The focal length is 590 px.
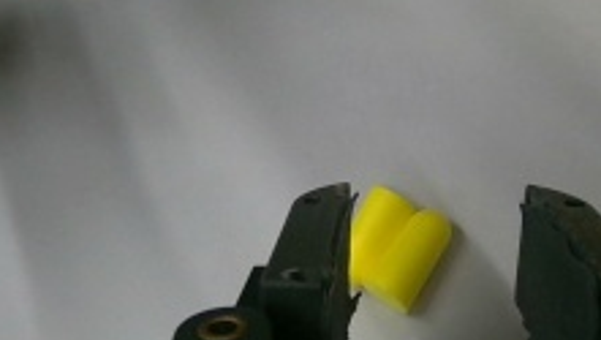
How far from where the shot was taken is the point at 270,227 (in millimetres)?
164

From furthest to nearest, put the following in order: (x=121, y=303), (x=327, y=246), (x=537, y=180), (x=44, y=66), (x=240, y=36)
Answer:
(x=44, y=66), (x=240, y=36), (x=121, y=303), (x=537, y=180), (x=327, y=246)

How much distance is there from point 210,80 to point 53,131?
5.9 cm

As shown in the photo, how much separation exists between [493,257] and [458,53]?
0.211 feet

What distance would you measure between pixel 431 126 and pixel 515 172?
28mm

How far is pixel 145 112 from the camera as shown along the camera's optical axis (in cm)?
20.4

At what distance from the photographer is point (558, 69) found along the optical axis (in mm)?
155

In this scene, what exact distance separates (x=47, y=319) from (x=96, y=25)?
11.5cm

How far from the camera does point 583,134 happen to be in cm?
14.3

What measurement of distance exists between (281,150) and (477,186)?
59 millimetres

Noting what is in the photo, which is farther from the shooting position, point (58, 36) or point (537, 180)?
point (58, 36)

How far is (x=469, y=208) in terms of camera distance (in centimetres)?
14.5

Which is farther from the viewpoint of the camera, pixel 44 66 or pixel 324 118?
pixel 44 66

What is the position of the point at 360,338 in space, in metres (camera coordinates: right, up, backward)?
(0.015, -0.040, -0.139)

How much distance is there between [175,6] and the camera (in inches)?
8.93

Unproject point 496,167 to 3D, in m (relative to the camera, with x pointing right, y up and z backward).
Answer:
(0.051, 0.001, -0.147)

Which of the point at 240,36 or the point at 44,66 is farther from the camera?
the point at 44,66

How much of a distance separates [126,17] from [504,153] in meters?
0.154

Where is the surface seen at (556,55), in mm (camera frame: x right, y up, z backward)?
(71, 32, -157)

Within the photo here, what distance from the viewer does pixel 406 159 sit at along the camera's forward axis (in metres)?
0.159

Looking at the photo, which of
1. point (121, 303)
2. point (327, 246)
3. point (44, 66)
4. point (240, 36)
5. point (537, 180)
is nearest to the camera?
point (327, 246)

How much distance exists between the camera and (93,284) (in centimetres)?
17.6

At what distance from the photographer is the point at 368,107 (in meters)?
0.172
